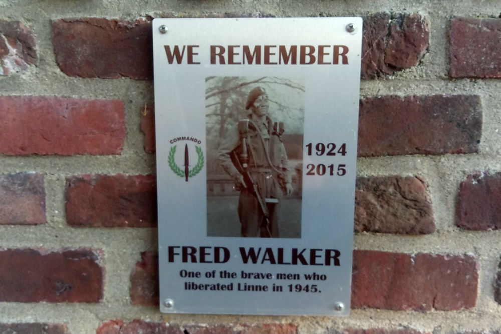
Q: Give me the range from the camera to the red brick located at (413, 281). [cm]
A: approximately 49.3 cm
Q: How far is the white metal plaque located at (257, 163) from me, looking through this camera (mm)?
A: approximately 480 mm
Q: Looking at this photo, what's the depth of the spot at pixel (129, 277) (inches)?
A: approximately 20.0 in
